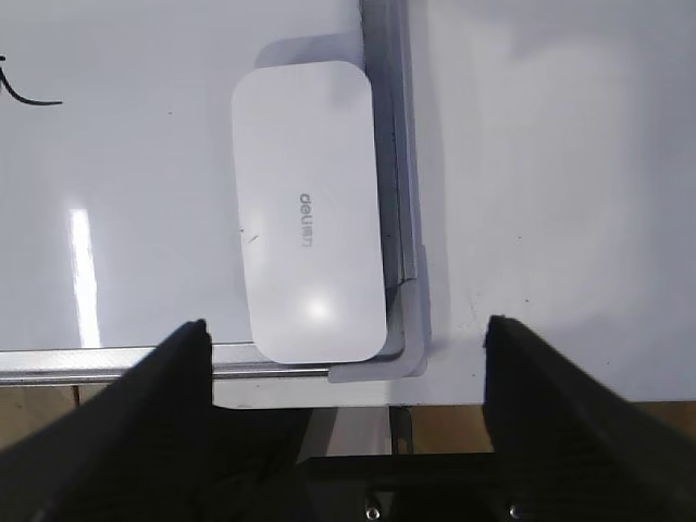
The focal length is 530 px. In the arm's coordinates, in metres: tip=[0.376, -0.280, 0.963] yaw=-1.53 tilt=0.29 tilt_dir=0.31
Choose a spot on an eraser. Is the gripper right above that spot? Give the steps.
Eraser: pixel (307, 212)
Going straight down, the gripper lands at: (359, 265)
Offset right in the picture ≈ -0.022 m
Offset up in the picture ≈ 0.022 m
Picture right, in the arm's axes = (cos(yaw), sin(yaw)) = (cos(-1.53), sin(-1.53)) = (0.041, -0.999)
Picture up, in the arm's axes = (-sin(yaw), cos(yaw)) = (0.999, 0.041)
Move = offset right × picture right + offset up × picture up = -0.022 × (0.041, -0.999) + 0.022 × (0.999, 0.041) = (0.021, 0.023) m
Target = tip + move = (0.376, -0.280) + (0.021, 0.023) = (0.397, -0.257) m
Length of the move = √(0.021² + 0.023²) = 0.031 m
Lined up (within 0.02 m)? 0.031 ≥ 0.02, so no
